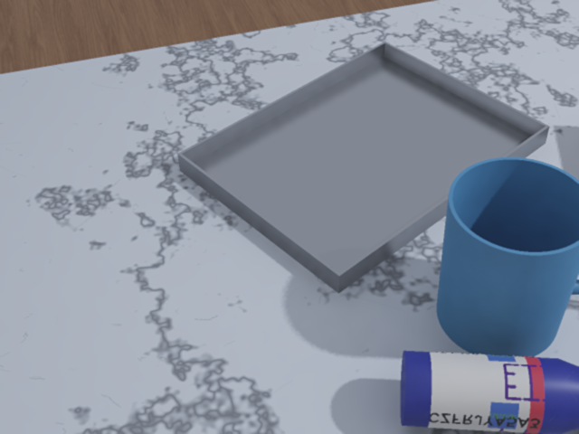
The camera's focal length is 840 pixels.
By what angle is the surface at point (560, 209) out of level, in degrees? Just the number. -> 89
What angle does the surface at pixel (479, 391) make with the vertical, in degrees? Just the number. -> 54
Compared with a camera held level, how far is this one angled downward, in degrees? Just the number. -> 43
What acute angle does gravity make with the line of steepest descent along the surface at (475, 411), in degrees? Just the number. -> 23
